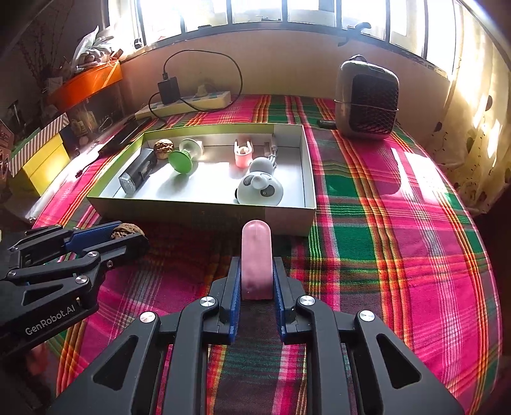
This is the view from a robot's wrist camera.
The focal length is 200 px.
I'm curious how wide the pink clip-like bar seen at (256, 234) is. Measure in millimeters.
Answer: About 17 mm.
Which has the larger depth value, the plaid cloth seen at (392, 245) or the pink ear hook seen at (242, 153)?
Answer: The pink ear hook.
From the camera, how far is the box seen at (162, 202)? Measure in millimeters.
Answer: About 151 mm.
